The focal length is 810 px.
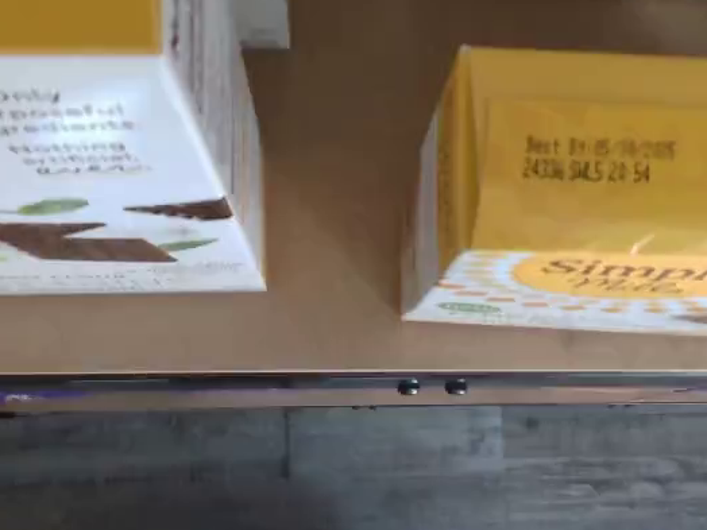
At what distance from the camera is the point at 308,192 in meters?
0.300

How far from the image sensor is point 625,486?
0.992 meters

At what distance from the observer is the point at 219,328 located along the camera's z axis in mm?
291

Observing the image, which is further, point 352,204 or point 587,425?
point 587,425

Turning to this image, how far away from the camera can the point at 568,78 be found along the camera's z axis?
169 mm

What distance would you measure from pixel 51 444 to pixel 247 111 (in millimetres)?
870

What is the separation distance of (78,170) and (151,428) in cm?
89.4

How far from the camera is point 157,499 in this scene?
0.974 m

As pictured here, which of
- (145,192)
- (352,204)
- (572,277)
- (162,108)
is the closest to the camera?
(162,108)

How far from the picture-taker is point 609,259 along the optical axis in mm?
167

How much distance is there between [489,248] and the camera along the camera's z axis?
162 mm

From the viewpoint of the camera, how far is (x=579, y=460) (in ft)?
3.269

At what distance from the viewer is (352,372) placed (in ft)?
0.962

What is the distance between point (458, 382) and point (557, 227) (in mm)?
178

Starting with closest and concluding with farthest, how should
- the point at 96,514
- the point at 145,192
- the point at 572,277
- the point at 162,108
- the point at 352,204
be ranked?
the point at 162,108
the point at 145,192
the point at 572,277
the point at 352,204
the point at 96,514

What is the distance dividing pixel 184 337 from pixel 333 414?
72.7 cm

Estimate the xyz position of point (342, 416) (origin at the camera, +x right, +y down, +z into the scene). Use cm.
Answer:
(-1.4, 18.7, 99.9)

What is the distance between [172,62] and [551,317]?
6.67 inches

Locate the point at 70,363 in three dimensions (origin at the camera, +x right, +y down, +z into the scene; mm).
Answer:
(-100, 35, 287)

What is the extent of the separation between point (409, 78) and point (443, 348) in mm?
102

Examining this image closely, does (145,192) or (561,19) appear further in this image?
(561,19)

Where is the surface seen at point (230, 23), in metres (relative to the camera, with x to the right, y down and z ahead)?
(-0.028, -0.054, 0.186)

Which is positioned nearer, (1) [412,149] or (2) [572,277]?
(2) [572,277]
